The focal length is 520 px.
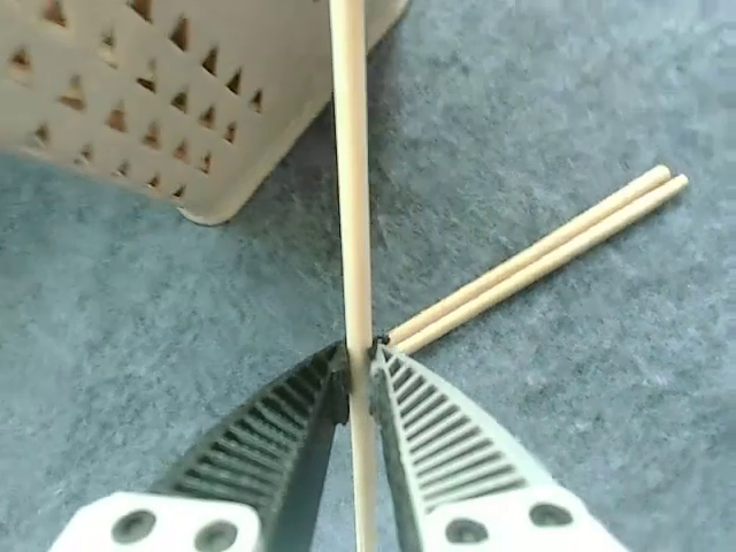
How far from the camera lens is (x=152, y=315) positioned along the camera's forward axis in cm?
24.0

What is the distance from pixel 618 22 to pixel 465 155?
0.07m

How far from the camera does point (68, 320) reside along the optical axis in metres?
0.25

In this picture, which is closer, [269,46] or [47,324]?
[269,46]

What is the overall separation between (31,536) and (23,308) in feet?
0.36

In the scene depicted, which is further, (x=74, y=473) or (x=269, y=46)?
(x=74, y=473)

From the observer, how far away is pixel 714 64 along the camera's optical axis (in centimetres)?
18.5

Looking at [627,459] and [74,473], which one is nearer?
[627,459]

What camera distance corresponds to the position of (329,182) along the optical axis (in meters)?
0.22

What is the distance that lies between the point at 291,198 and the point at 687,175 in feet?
0.50

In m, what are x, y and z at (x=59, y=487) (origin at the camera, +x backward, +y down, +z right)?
(-0.244, 0.099, -0.145)

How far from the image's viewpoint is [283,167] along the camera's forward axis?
0.23 metres

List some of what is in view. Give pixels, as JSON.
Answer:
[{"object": "single held chopstick", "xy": [352, 173]}]

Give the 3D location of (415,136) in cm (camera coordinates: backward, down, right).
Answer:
(-21.3, -5.7, 2.0)

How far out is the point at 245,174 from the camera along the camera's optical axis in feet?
0.73

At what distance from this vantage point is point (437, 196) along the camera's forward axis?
208mm

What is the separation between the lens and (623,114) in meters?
0.19
